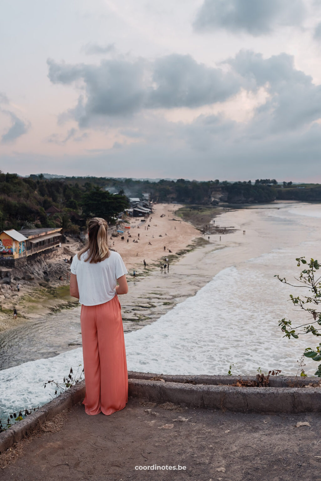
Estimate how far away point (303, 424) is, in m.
3.902
